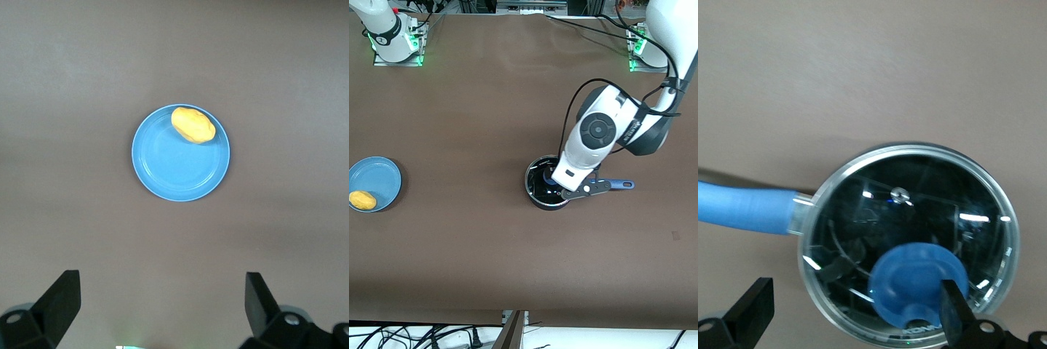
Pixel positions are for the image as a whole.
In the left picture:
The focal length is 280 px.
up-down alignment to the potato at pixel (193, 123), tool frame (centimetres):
up: 11
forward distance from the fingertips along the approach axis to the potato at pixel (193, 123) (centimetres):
39
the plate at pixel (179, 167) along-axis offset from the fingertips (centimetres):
44
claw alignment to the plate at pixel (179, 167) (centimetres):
right: 0 / up: 3
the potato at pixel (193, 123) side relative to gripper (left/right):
right
